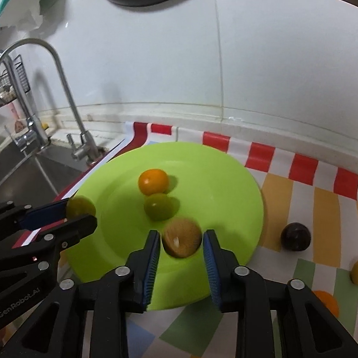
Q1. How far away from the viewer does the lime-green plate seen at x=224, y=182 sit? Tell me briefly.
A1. Maybe 8.2 inches.

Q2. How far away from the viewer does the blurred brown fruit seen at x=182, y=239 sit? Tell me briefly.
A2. Maybe 4.1 inches.

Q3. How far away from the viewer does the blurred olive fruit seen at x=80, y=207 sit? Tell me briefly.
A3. Maybe 6.0 inches.

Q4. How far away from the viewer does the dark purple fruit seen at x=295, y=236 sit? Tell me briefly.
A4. Maybe 5.4 inches.

